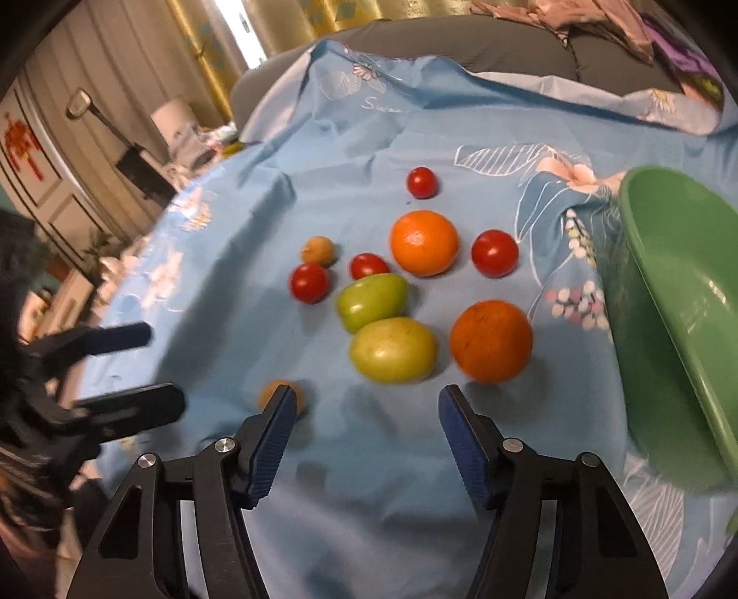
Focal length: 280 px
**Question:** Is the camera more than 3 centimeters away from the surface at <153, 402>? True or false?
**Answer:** true

